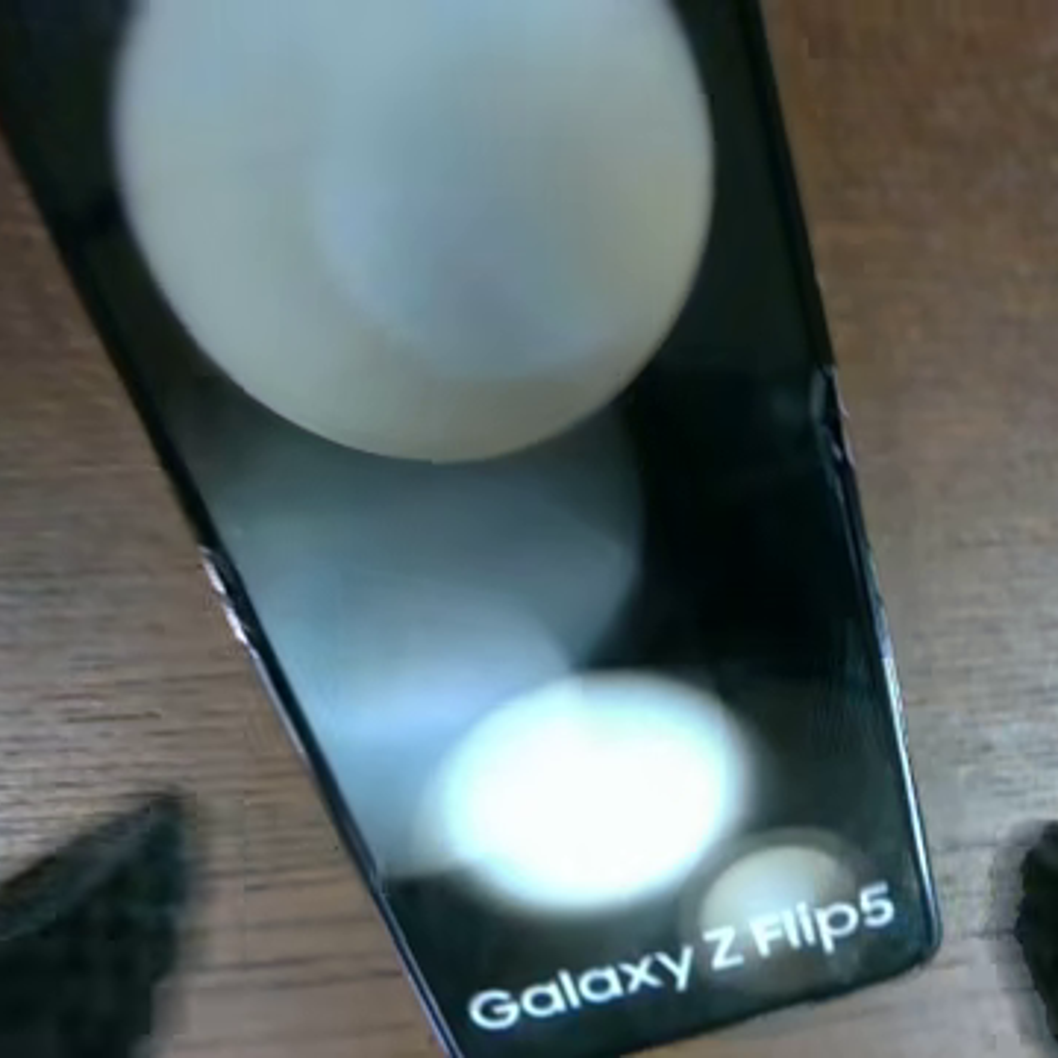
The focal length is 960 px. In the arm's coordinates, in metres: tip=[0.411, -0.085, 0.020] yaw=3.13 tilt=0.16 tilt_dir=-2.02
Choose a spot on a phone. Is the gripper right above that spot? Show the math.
Phone: pixel (565, 630)
Going straight down, the gripper lands at: (601, 745)
Gap right in the image: about -0.004 m
Gap up in the image: about 0.016 m
Image right, in the arm's axes = (cos(yaw), sin(yaw)) = (cos(3.13), sin(3.13)) = (-1.000, 0.012)
Image up, in the arm's axes = (-sin(yaw), cos(yaw)) = (-0.012, -1.000)
Move = gap right * image right + gap up * image up = -0.004 * (-1.000, 0.012) + 0.016 * (-0.012, -1.000) = (0.004, -0.016) m
Goal = tip + move = (0.411, -0.085) + (0.004, -0.016) = (0.415, -0.101) m
Length of the move = sqrt(0.004^2 + (-0.016)^2) = 0.016 m
Lined up (within 0.02 m)? 0.016 < 0.02, so yes
